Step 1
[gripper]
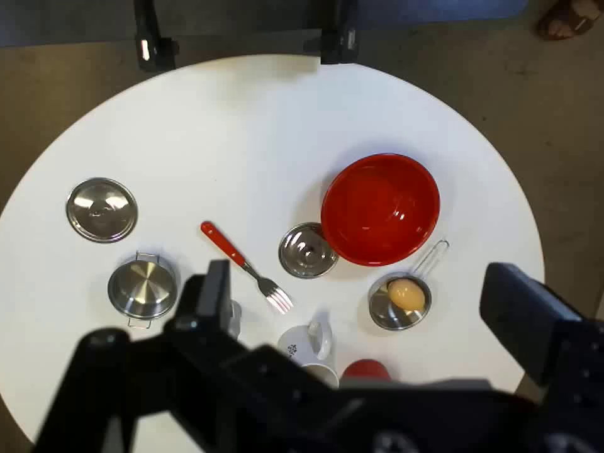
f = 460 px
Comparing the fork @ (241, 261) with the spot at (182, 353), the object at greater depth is the fork @ (241, 261).
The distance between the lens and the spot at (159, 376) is 110 mm.
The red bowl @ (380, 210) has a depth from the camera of 691 mm.
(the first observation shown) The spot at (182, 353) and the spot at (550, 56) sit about 1647 mm from each other.
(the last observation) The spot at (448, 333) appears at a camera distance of 791 mm.
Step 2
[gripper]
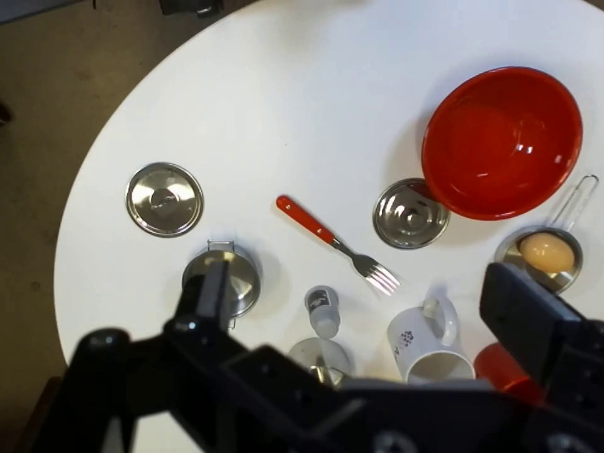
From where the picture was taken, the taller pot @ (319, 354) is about 625 mm away.
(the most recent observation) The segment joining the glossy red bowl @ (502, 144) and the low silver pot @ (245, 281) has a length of 350 mm.
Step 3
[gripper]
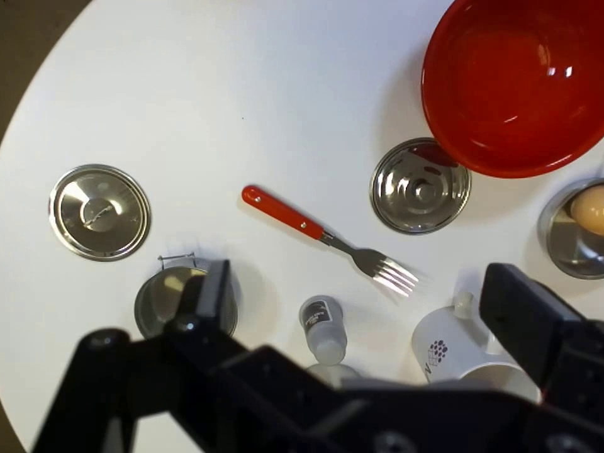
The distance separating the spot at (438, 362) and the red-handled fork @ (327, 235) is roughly 155 mm.
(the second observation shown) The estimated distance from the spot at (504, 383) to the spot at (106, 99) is 1253 mm.
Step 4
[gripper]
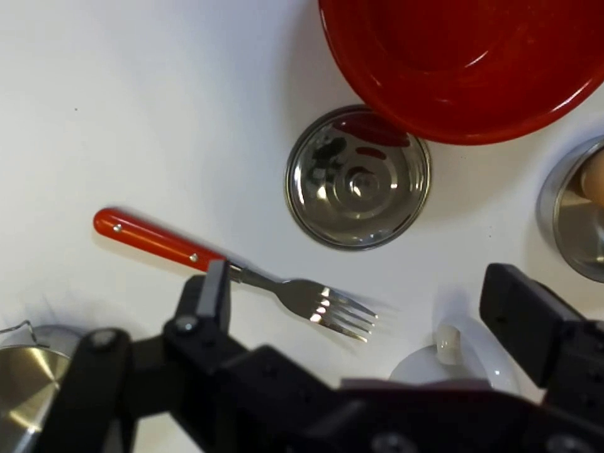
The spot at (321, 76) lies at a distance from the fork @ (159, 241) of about 144 mm.
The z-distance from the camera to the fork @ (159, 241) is 288 mm.
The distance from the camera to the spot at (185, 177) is 291 mm.
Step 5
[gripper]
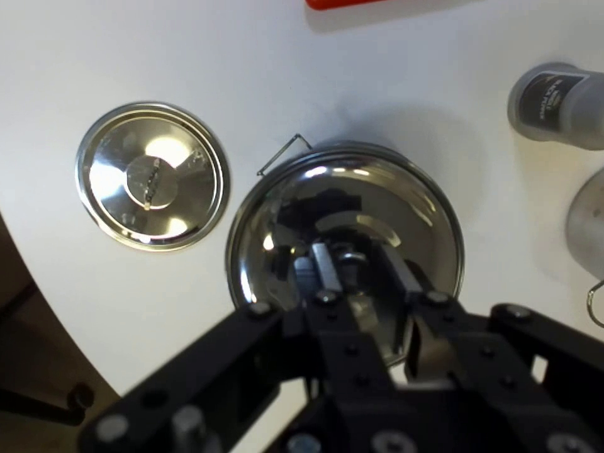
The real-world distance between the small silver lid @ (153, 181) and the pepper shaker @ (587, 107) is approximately 245 mm.
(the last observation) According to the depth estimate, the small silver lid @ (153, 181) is 300 mm from the camera.
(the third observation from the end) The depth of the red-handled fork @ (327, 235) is 455 mm.
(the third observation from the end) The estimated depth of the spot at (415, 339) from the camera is 494 mm.
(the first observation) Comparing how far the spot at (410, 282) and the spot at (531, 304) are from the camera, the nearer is the spot at (531, 304).
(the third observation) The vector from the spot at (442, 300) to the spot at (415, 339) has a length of 48 mm.
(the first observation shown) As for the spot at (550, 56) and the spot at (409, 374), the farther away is the spot at (550, 56).
